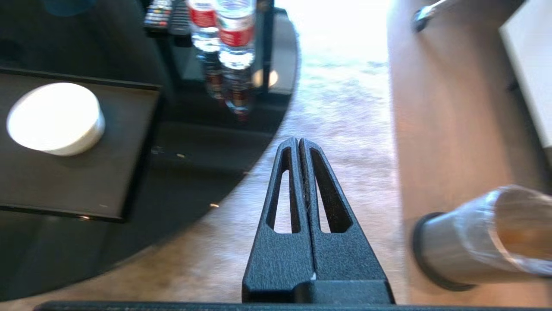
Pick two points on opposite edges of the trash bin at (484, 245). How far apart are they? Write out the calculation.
Physical span ≈ 17.0 cm
Endpoints: (478, 197), (489, 274)
Span in pixels = √((489 - 478)² + (274 - 197)²) = 78 px
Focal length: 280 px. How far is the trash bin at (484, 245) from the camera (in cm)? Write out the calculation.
Depth = focal length × physical span / span in pixels = 280 × 17.0 / 78 = 61.0 cm
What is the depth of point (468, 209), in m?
0.650
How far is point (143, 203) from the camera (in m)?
0.415
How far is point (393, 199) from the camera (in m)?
0.914
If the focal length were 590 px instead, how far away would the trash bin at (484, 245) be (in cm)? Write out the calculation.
Depth = focal length × physical span / span in pixels = 590 × 17.0 / 78 = 128.6 cm
